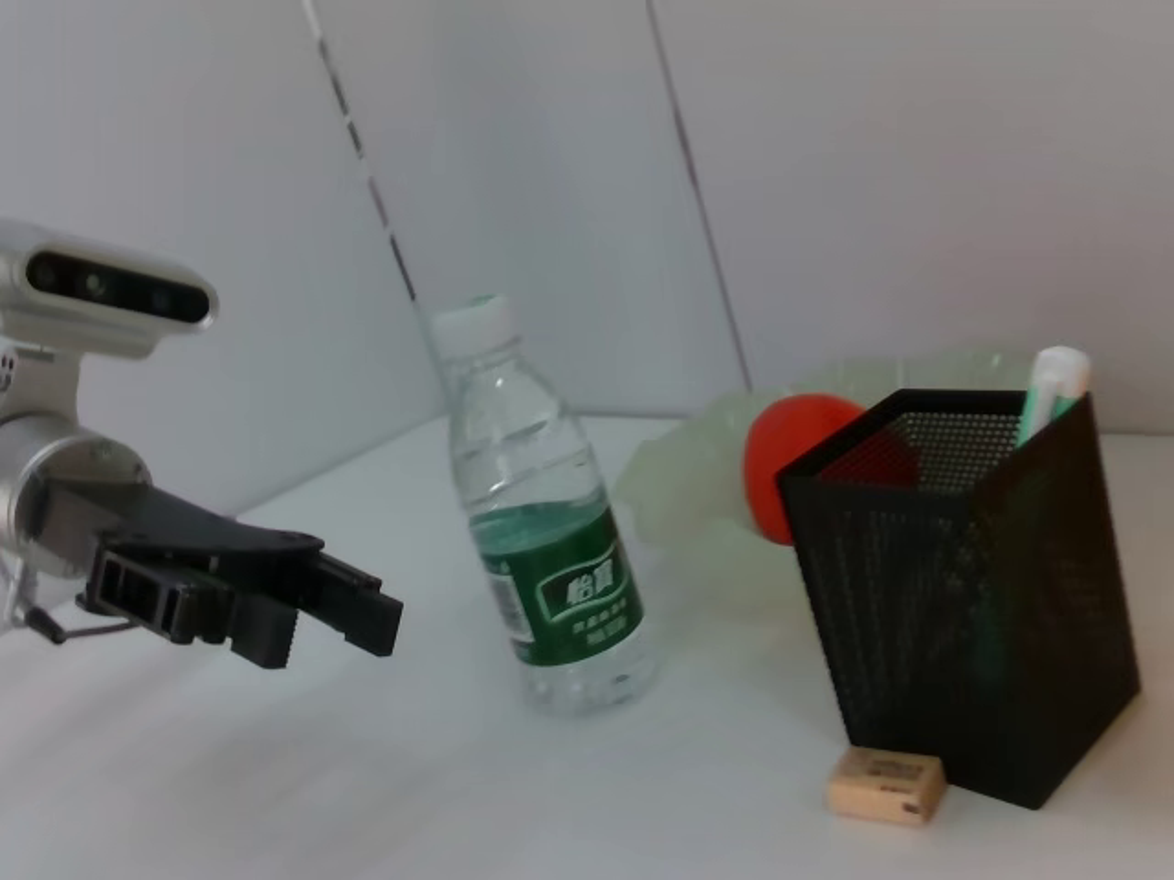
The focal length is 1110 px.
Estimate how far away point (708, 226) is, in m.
0.719
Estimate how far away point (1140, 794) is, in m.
0.336
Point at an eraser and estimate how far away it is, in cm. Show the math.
Pixel: (886, 785)
Edge pixels: (829, 780), (944, 794)
Size in the image = √((944 − 829)² + (794 − 780)²) = 116 px
Actual size ≈ 3.6 cm
Distance = focal length × actual size ÷ size in the image = 1110 × 3.6 ÷ 116 = 34.4 cm
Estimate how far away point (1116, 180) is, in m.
0.518
